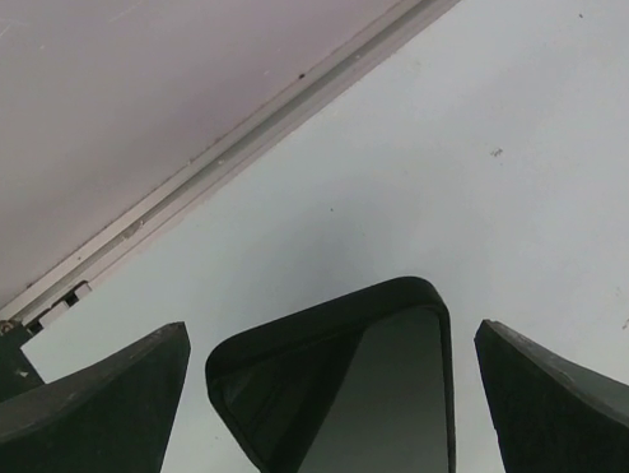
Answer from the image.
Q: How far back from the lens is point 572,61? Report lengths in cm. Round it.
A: Looks like 36 centimetres.
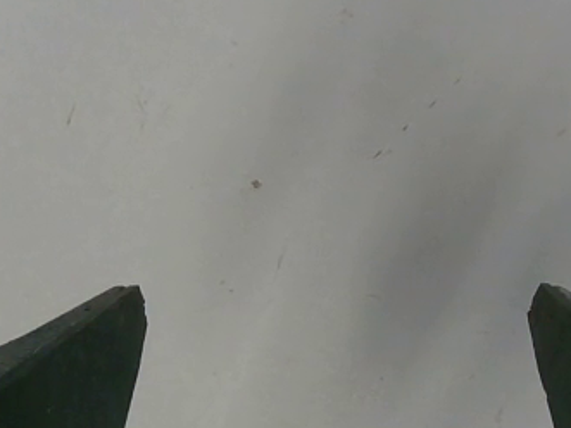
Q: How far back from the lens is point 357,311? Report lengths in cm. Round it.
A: Looks like 29 centimetres.
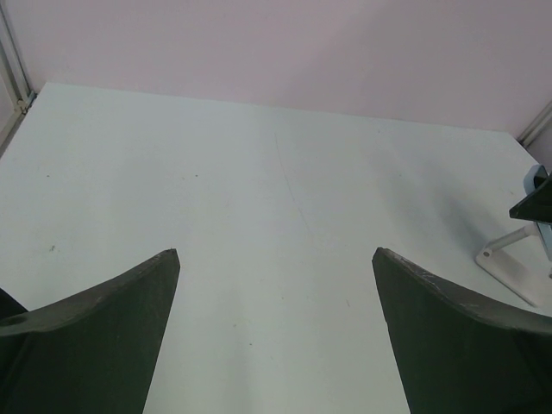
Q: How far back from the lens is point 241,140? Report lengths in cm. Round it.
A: Looks like 63 centimetres.
